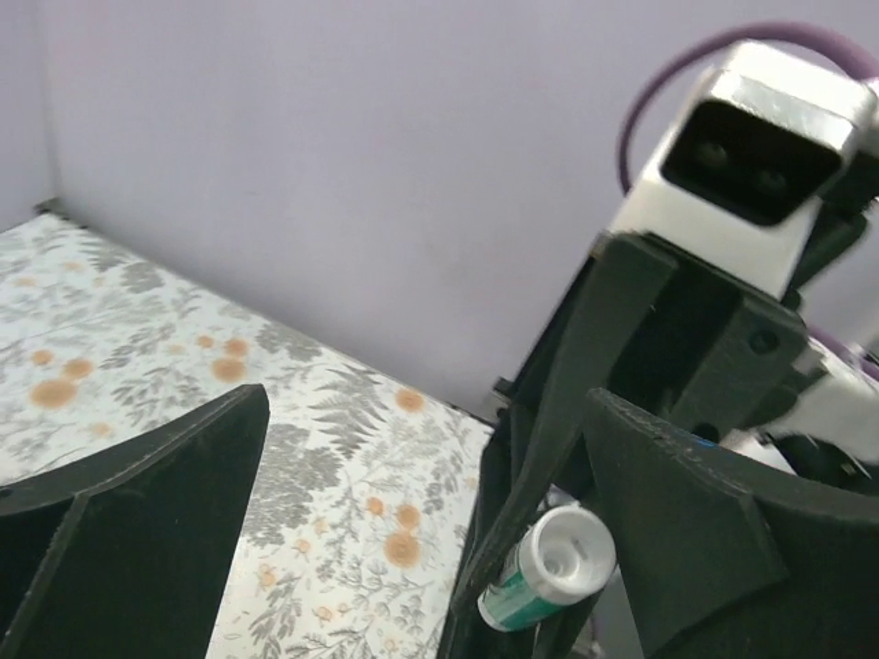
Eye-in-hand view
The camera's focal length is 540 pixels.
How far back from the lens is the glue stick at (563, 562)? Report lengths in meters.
Roughly 0.12m
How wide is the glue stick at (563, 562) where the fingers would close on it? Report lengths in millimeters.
Roughly 17mm
